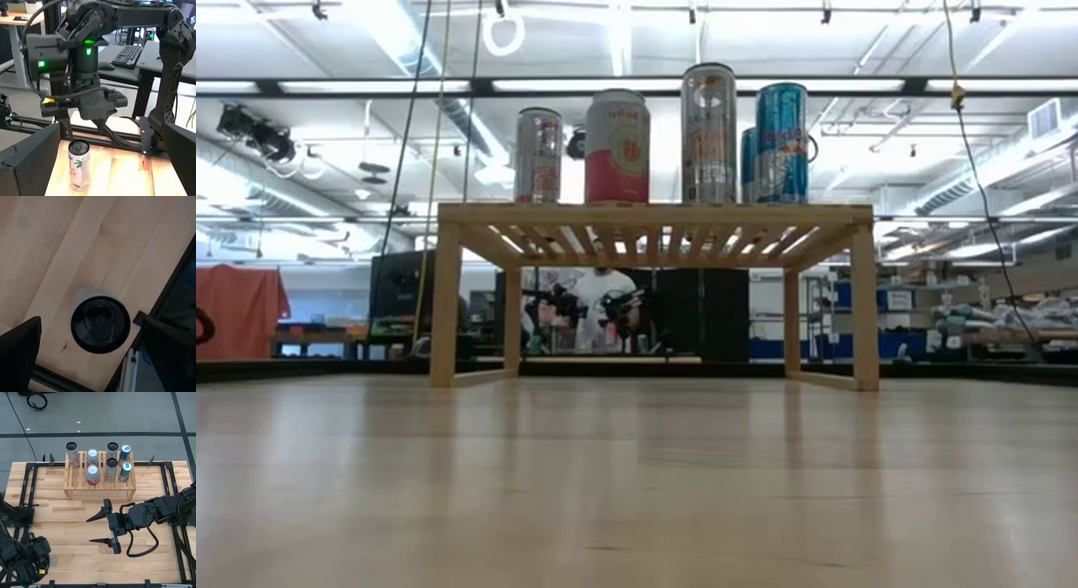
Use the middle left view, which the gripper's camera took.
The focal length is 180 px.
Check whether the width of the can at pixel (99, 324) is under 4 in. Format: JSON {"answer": true}
